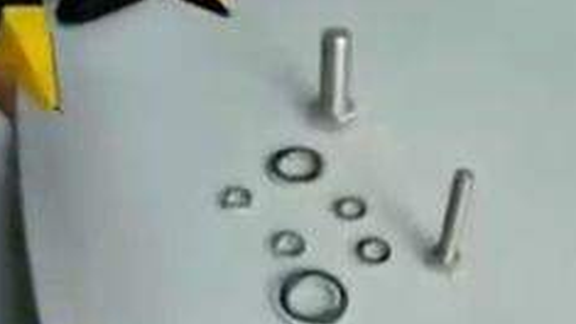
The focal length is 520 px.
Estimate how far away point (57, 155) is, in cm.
31.7
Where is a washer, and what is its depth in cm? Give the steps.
Location: (314, 300)
Opposite edges: (278, 298), (346, 298)
Size in pixels = 346 - 278 = 68 px
Physical size ≈ 3.3 cm
Depth = focal length * physical size / size in pixels = 520 * 3.3 / 68 = 25.2 cm
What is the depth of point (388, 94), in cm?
39.2
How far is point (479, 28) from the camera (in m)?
0.504
